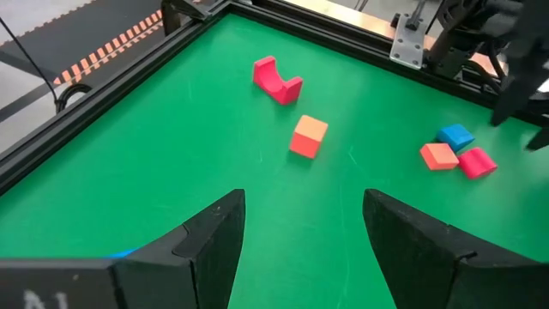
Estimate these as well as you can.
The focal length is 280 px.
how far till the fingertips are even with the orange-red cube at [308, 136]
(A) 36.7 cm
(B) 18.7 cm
B
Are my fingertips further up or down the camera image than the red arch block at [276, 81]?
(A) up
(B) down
B
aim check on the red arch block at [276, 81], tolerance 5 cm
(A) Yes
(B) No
A
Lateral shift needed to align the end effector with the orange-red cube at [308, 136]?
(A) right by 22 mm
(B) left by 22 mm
A
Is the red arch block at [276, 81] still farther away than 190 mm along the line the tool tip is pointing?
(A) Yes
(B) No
A
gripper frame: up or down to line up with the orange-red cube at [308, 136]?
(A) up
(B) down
B
